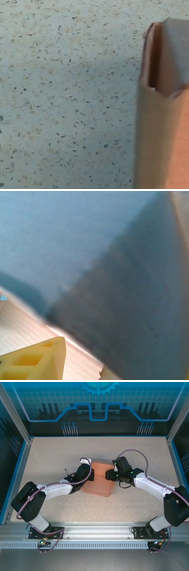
[request] Say which is more distant from the camera: the surface at (35, 154) or the surface at (162, 7).
[reply] the surface at (162, 7)
[request] Say which is more distant from the camera: the surface at (151, 40) or the surface at (68, 64).
[reply] the surface at (68, 64)
[request] Say which is more distant from the camera: the surface at (58, 23) or the surface at (22, 161).
[reply] the surface at (58, 23)
[request] i need the depth for the surface at (117, 127)
In centimeters, please.
[reply] 23.8 cm
[request] how far is the surface at (22, 161) from the surface at (151, 40) in real life
In centimeters, please.
[reply] 17.3 cm
